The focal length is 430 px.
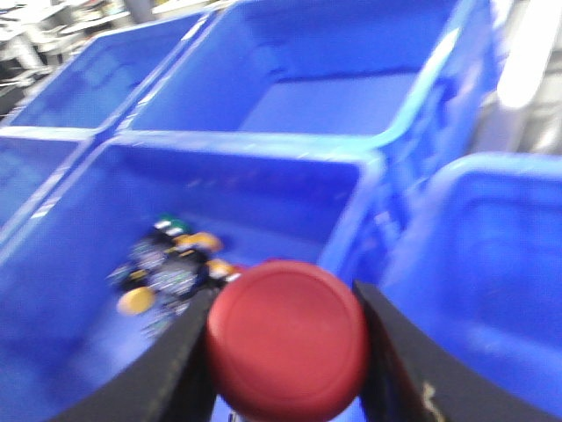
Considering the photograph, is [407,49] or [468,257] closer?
[468,257]

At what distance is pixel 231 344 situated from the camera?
0.299 feet

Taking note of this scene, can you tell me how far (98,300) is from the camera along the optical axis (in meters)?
0.611

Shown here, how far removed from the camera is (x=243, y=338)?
0.303 ft

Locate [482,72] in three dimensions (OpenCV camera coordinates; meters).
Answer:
(0.235, -0.148, 0.503)

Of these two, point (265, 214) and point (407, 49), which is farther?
point (407, 49)

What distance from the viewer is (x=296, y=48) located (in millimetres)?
740

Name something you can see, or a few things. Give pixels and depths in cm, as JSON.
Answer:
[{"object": "dark red domed button", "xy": [288, 338], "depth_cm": 9.4}, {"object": "blue crate", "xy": [247, 146], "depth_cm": 44.1}]

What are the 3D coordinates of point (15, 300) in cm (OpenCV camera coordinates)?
(-31.8, 12.0, 52.8)

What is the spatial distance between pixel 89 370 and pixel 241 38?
1.842 ft

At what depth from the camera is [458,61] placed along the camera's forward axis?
41.1 centimetres

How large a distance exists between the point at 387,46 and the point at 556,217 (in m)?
0.423

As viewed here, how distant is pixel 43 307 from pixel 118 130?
25.1 centimetres

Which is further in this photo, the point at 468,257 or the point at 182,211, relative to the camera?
the point at 182,211

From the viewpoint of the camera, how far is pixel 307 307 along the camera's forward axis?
0.323ft

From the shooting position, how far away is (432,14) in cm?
57.3

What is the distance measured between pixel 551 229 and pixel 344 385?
28.0 centimetres

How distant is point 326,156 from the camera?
37.7cm
